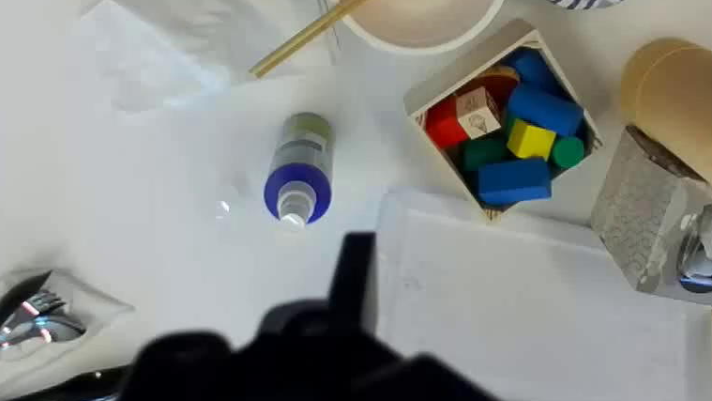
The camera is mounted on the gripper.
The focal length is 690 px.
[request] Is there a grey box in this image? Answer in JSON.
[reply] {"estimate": true}
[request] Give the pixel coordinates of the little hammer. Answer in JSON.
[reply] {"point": null}
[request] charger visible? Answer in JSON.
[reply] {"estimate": false}
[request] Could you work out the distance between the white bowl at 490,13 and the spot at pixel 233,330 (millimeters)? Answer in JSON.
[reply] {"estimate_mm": 416}
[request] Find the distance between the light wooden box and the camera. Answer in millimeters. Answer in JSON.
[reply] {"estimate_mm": 604}
